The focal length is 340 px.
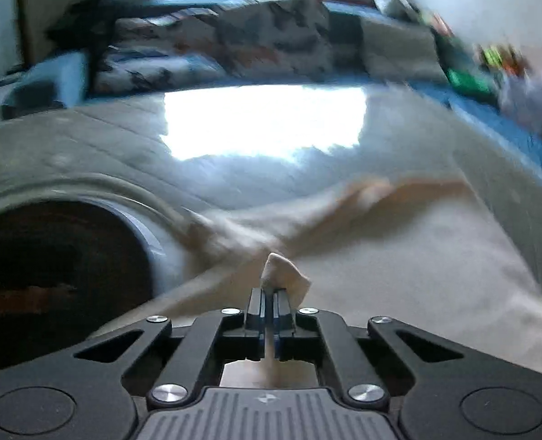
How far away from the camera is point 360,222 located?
0.269 m

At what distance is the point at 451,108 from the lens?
59.02 inches

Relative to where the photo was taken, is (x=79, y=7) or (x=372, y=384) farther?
(x=79, y=7)

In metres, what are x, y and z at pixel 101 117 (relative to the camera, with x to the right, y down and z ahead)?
(-0.218, -0.132, 0.386)

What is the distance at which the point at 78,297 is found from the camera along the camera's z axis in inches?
7.66

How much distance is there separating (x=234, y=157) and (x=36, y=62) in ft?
5.788

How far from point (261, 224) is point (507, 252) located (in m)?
0.224

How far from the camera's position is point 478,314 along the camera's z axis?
8.08 inches

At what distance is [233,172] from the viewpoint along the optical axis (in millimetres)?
312

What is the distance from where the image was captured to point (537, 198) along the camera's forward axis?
1.138 feet

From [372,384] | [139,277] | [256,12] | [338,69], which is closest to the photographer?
[372,384]

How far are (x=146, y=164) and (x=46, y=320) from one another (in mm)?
180

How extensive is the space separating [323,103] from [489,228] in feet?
0.949

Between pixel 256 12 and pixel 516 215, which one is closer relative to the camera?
pixel 516 215

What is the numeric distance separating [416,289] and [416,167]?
184 millimetres

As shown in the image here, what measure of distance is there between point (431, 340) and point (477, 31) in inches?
103.34

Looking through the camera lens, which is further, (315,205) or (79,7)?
(79,7)

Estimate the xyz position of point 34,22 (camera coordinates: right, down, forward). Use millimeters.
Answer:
(-1216, -1013, 1211)

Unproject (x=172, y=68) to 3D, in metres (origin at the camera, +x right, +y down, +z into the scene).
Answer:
(-0.424, -0.652, 1.318)

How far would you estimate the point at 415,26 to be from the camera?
72.84 inches

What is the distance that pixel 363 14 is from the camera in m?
1.742

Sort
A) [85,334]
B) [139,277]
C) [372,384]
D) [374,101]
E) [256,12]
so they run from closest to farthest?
[372,384]
[85,334]
[139,277]
[374,101]
[256,12]

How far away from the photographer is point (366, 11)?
5.998ft
